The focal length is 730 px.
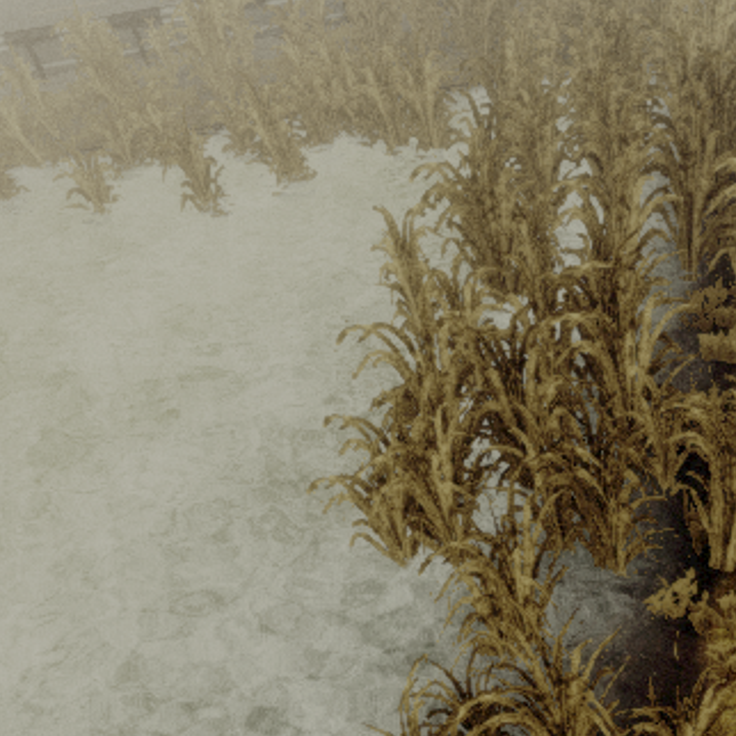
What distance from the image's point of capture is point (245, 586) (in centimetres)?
624

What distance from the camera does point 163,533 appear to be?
694 centimetres

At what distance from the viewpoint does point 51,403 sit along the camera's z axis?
8838 millimetres

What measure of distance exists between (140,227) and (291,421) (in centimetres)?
551

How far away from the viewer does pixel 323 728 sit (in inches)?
203

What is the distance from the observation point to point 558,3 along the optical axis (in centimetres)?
1104

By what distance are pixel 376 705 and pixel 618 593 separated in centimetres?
190

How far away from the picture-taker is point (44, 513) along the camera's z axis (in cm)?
759

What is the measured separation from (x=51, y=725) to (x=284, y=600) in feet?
6.20

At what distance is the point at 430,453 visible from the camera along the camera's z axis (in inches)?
194

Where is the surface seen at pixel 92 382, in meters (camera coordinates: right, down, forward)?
(-3.21, 0.16, 8.98)

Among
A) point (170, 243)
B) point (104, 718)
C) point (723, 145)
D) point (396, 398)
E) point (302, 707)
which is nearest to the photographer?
point (396, 398)

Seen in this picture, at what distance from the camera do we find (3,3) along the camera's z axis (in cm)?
1911

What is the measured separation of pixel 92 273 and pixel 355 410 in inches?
211

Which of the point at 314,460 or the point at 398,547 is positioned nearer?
the point at 398,547

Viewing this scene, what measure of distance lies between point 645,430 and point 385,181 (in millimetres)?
7251

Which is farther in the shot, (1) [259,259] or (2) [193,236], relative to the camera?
(2) [193,236]

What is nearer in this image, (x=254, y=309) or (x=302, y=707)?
(x=302, y=707)

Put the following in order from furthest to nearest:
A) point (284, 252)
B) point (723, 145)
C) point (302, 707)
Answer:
point (284, 252) > point (723, 145) > point (302, 707)

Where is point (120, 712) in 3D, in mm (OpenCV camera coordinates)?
(-1817, 2549, 5721)

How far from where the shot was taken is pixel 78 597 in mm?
6667

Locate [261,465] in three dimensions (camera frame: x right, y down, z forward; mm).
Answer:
(-1004, 933, 7261)

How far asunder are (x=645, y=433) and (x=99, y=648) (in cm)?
463
